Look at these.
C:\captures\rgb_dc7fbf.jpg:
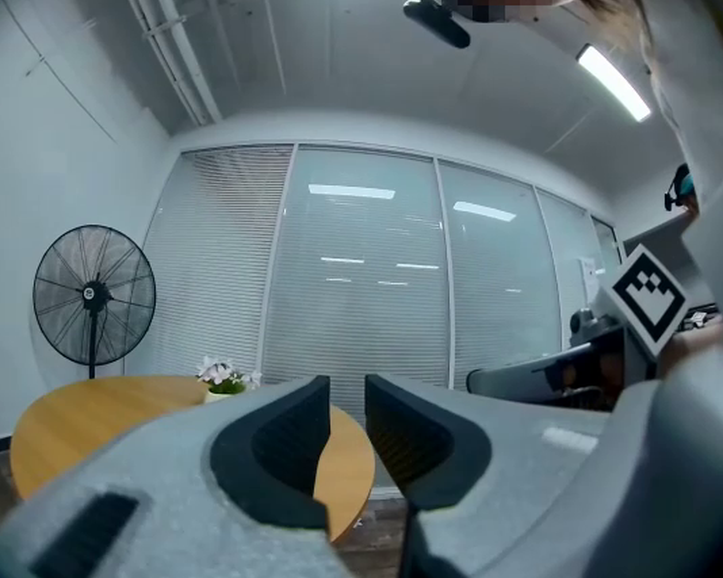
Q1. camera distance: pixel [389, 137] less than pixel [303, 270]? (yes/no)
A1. No

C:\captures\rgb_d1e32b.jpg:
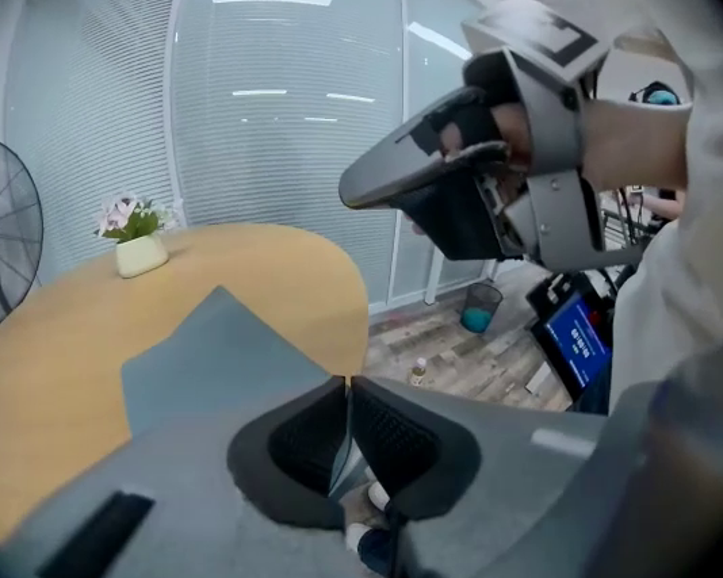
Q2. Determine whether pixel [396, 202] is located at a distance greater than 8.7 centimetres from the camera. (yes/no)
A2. Yes

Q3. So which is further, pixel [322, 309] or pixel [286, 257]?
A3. Pixel [286, 257]

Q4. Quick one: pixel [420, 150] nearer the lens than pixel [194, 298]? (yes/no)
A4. Yes

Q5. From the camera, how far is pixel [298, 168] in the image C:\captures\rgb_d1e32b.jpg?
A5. Approximately 80 centimetres

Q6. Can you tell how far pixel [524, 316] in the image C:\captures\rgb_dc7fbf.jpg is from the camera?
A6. Approximately 130 centimetres

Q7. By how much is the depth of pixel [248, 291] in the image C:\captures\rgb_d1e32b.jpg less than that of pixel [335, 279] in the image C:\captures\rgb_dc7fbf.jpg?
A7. 88 centimetres

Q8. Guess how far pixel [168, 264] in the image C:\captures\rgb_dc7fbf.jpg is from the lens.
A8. Approximately 103 centimetres

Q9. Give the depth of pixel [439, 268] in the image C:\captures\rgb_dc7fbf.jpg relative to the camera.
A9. Approximately 126 centimetres

